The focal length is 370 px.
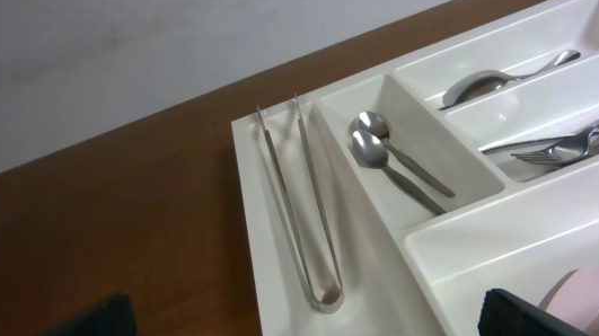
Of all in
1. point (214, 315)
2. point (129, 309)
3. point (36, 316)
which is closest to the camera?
point (129, 309)

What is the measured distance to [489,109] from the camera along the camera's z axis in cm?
31.1

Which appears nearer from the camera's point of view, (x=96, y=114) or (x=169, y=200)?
(x=169, y=200)

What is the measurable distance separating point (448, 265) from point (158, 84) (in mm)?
510

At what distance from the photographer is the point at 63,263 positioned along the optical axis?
1.264ft

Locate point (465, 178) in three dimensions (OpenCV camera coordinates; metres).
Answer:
(0.126, 0.008, 0.275)

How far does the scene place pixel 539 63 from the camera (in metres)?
0.40

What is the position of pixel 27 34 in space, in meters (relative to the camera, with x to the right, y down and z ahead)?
(-0.372, -0.183, 0.516)

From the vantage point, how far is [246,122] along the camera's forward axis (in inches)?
15.08

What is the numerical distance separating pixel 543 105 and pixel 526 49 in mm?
117

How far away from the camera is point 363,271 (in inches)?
10.61

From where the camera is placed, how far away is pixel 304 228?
1.042ft

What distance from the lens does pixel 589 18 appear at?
0.39 metres

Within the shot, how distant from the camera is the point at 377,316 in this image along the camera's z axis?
0.785ft

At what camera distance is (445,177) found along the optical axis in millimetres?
304

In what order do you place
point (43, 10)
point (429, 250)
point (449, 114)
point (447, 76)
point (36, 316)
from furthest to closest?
point (43, 10) → point (447, 76) → point (36, 316) → point (449, 114) → point (429, 250)

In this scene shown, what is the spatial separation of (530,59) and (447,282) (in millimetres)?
300

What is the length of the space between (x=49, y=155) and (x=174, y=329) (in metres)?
0.48

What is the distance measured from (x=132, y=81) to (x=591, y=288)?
1.977 ft

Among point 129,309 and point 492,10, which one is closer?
point 129,309

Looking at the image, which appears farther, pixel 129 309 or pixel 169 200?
pixel 169 200

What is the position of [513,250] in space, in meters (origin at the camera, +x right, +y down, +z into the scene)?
(0.148, 0.057, 0.246)

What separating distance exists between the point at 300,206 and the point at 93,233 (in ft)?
0.80
